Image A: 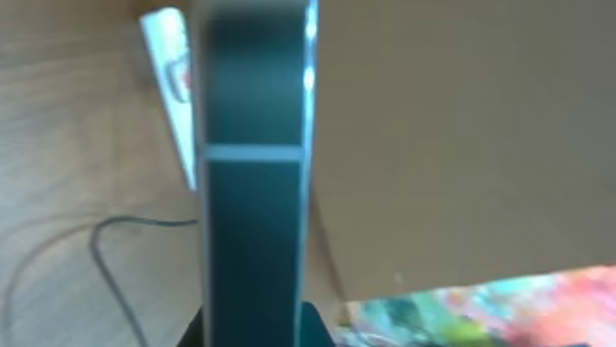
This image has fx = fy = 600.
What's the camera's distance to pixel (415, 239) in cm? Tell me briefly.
Maybe 104.7 cm.

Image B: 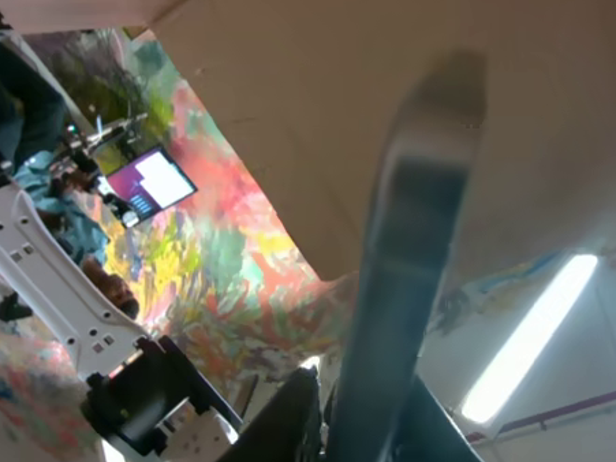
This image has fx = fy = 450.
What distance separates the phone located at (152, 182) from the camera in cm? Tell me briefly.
237.3 cm.

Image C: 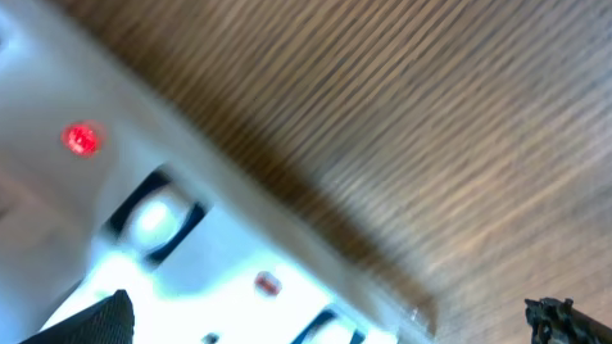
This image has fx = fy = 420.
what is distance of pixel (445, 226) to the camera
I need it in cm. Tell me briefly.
About 11.4 cm from the camera.

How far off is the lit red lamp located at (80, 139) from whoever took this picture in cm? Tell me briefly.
9.4 cm or so.

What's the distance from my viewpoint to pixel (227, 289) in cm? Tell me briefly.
Roughly 10.8 cm.

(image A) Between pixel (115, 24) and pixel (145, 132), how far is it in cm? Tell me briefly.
Roughly 11.1 cm.

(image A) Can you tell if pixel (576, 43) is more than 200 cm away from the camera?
no

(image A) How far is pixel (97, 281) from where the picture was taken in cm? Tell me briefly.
Looks like 48.7 cm.

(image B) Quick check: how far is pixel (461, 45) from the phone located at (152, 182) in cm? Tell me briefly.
Just about 194.3 cm.

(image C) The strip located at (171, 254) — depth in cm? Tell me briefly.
Around 10.5 cm.

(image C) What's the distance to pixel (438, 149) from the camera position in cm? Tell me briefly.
It's 10.5 cm away.

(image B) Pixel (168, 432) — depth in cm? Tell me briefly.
The depth is 43.1 cm.

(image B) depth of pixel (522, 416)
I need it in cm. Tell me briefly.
Around 258.8 cm.

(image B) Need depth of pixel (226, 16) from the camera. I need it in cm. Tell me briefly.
Estimated at 80.0 cm.

